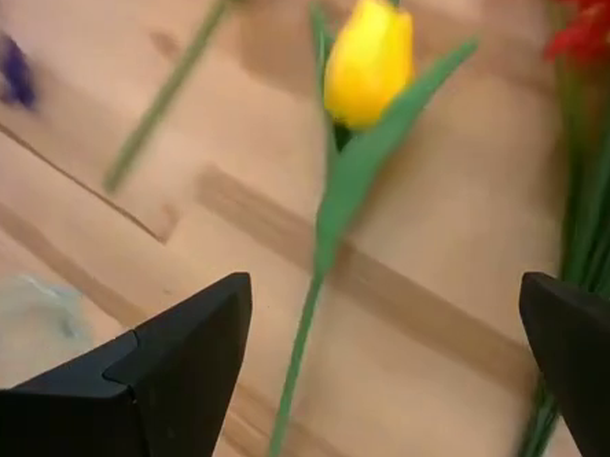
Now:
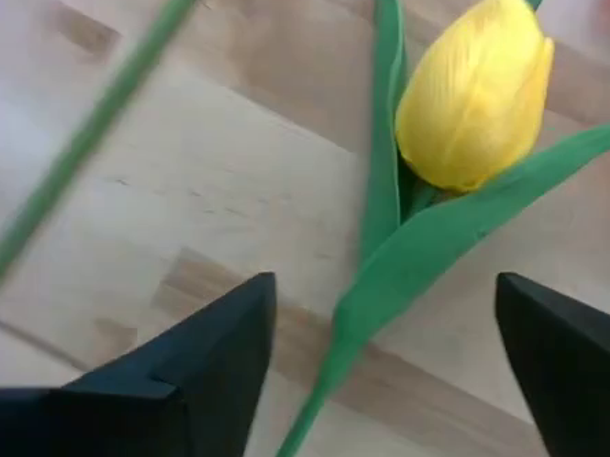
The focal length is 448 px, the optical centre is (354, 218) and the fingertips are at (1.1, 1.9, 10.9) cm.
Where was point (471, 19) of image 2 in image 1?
[354, 14]
